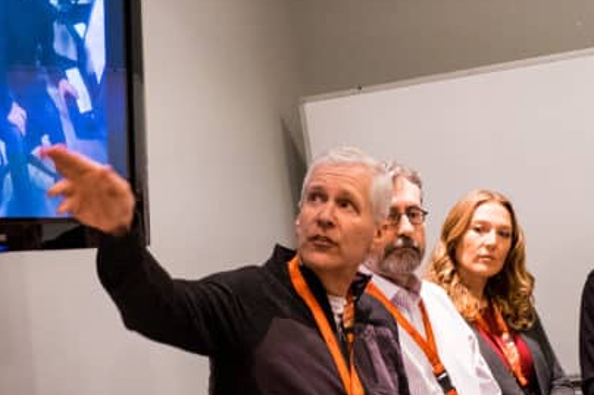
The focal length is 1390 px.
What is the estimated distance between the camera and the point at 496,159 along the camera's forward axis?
5.10 meters

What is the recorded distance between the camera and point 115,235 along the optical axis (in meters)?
2.37

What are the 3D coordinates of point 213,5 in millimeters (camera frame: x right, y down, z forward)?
(-295, -684, 4930)

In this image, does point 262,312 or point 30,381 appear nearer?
point 262,312

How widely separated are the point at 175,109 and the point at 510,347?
131 cm

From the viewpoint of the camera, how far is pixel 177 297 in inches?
101

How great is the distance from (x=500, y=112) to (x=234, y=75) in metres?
0.98

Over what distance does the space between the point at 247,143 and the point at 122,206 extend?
2793 mm

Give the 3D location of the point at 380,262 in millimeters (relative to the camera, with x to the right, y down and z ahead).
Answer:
(225, 175, 3769)

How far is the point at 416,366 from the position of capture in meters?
3.54

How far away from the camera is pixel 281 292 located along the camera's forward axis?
2844 mm

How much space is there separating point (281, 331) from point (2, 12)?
83cm

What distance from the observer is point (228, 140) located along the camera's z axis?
4.93 m

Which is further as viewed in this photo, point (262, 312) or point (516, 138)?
point (516, 138)

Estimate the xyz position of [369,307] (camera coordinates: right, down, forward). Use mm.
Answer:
(168, 255, 3219)

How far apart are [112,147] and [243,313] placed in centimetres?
50

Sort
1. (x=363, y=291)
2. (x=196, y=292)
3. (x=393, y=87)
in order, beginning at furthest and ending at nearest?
(x=393, y=87) > (x=363, y=291) > (x=196, y=292)

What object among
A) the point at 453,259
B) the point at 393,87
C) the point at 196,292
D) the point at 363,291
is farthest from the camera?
the point at 393,87

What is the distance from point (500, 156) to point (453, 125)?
21 cm

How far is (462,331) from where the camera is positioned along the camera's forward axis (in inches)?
150

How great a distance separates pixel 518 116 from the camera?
5083 mm

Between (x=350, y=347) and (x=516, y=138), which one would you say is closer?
(x=350, y=347)

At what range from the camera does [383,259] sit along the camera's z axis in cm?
376
